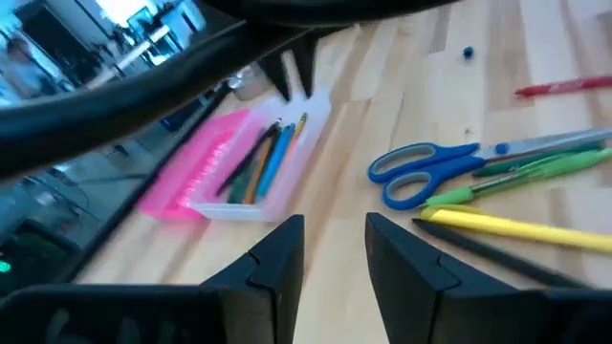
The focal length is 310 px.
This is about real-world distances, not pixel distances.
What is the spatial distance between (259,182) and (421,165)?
19.3 centimetres

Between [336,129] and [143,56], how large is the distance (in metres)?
3.590

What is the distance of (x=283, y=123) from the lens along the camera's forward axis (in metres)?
0.480

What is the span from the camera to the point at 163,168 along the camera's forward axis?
58.1 centimetres

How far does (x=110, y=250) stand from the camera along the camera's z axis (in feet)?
1.572

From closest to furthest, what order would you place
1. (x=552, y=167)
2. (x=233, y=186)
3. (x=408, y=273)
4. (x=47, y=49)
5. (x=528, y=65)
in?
1. (x=408, y=273)
2. (x=552, y=167)
3. (x=528, y=65)
4. (x=233, y=186)
5. (x=47, y=49)

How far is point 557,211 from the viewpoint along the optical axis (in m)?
0.212

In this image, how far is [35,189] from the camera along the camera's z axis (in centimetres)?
238.6

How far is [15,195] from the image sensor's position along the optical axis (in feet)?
7.462

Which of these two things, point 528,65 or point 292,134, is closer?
point 528,65

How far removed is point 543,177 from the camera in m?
0.230

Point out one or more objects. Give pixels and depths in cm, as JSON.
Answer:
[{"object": "yellow pencil", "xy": [516, 227], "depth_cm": 20.9}]

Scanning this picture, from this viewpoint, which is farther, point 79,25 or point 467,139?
point 79,25

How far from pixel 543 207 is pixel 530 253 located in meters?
0.039

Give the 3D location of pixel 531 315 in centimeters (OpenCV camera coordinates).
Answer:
(2.8, 1.7, 3.8)

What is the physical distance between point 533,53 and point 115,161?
13.248 ft

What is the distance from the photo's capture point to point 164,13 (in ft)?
10.795

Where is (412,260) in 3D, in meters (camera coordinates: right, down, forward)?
(0.024, 0.020, 0.071)
